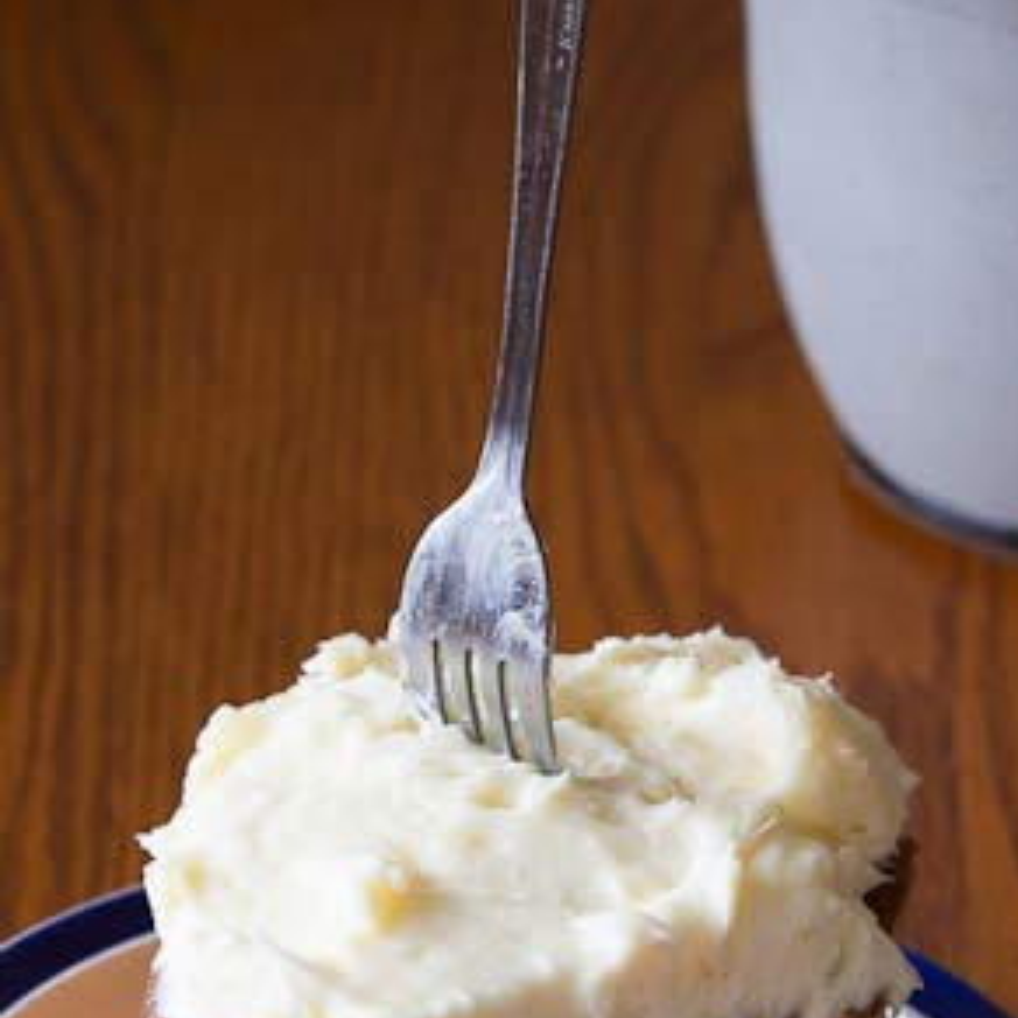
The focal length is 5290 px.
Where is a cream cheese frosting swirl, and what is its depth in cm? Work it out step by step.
Position in the image: (522, 883)
Endpoints: (159, 932), (900, 827)
Size in the image = √((900 − 159)² + (932 − 827)²) = 748 px
Actual size ≈ 10.5 cm
Distance from the camera = focal length × actual size ÷ size in the image = 5290 × 10.5 ÷ 748 = 74.3 cm
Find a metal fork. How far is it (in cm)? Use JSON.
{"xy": [491, 522], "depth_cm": 79.5}
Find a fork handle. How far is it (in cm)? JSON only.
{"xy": [547, 22], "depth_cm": 78.1}
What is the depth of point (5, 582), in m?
0.98
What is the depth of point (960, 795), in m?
0.93
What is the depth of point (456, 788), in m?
0.75
